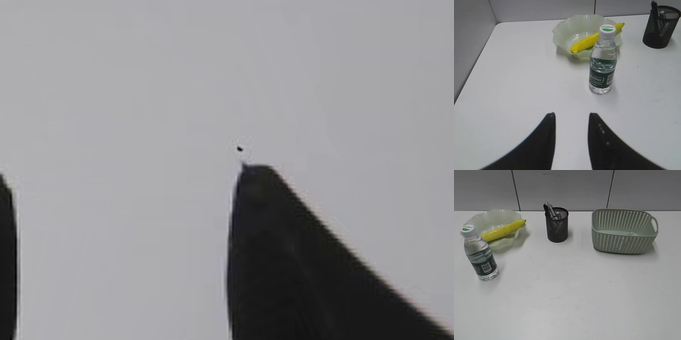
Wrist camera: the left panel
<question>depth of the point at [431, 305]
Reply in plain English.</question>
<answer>From where the picture was taken, the point at [431, 305] is about 14.4 inches away.</answer>
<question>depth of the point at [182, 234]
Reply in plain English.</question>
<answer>From where the picture was taken, the point at [182, 234] is about 14.5 inches away.</answer>
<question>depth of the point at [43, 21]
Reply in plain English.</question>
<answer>From where the picture was taken, the point at [43, 21] is about 16.5 inches away.</answer>
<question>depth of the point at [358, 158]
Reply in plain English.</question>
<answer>From where the picture was taken, the point at [358, 158] is about 15.6 inches away.</answer>
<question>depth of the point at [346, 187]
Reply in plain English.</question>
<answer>From where the picture was taken, the point at [346, 187] is about 15.3 inches away.</answer>
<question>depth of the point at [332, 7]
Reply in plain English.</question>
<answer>From where the picture was taken, the point at [332, 7] is about 17.4 inches away.</answer>
